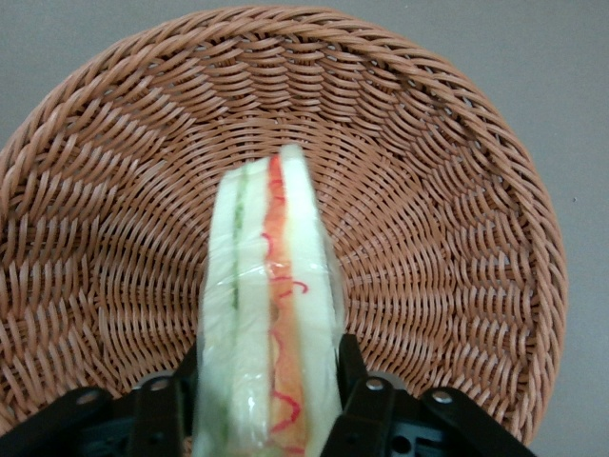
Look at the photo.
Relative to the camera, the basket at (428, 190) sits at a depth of 0.22 m.
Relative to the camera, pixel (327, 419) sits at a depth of 0.12 m.
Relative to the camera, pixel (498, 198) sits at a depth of 0.19 m.
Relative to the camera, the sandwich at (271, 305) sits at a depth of 0.14 m.
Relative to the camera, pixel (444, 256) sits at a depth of 0.22 m.
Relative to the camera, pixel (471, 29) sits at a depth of 0.23 m.
